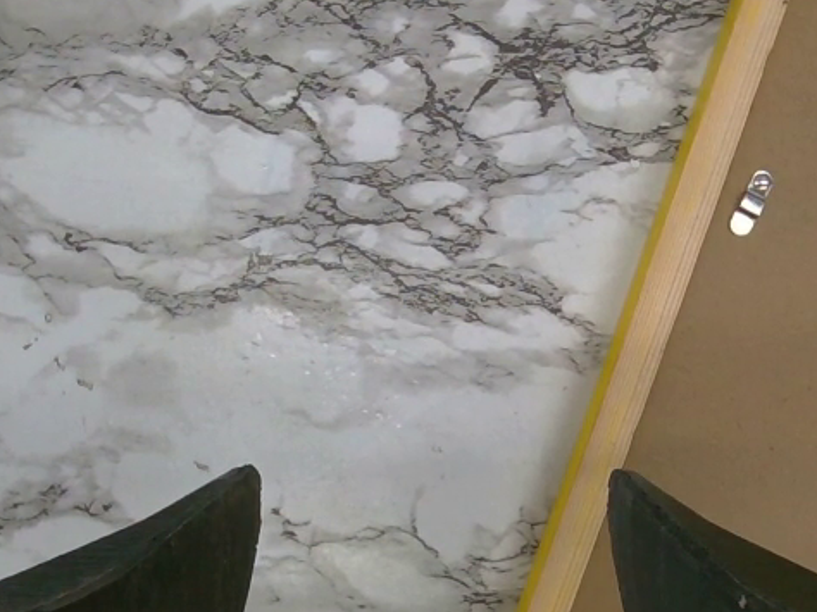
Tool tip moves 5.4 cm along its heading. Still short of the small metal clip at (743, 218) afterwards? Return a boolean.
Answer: true
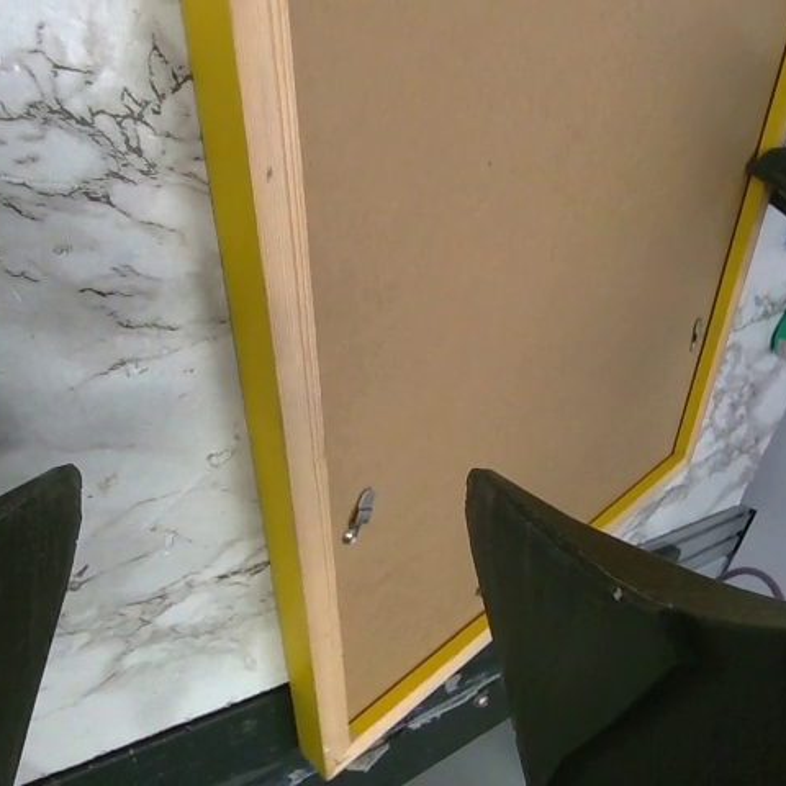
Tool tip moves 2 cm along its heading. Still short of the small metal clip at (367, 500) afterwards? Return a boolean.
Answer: true
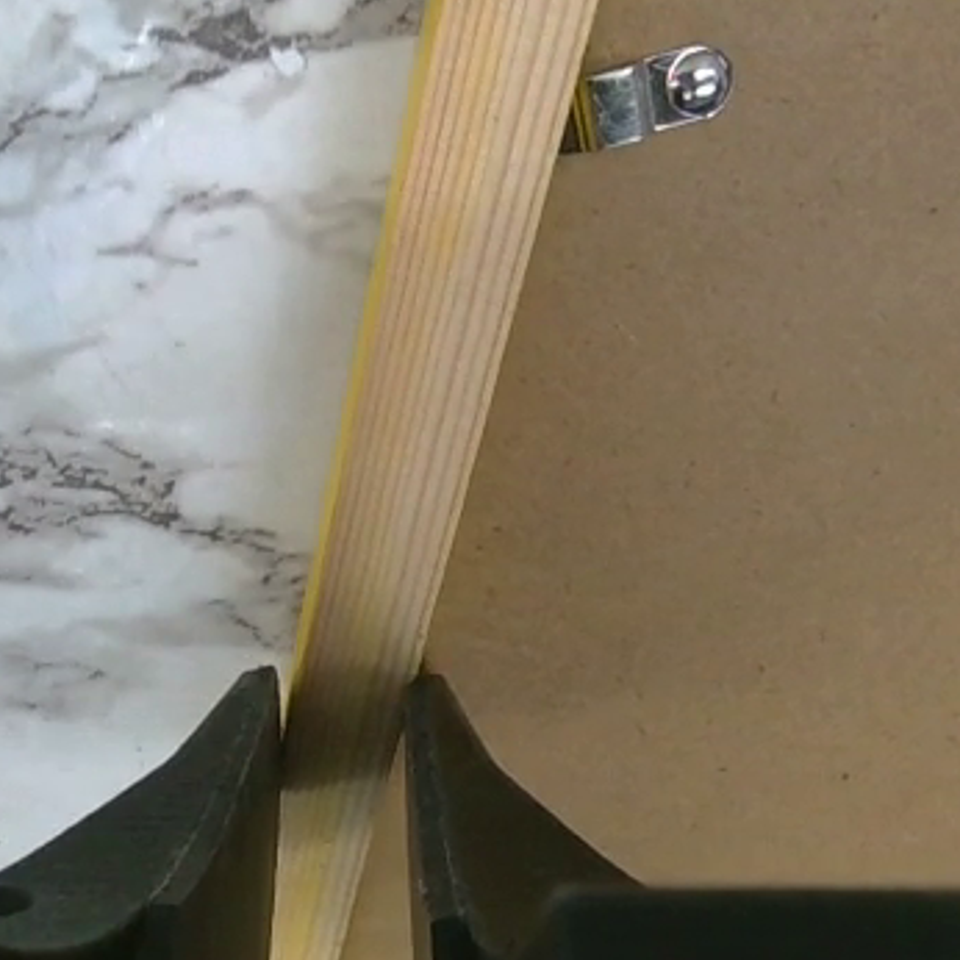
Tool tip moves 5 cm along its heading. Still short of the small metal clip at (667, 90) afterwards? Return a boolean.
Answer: false
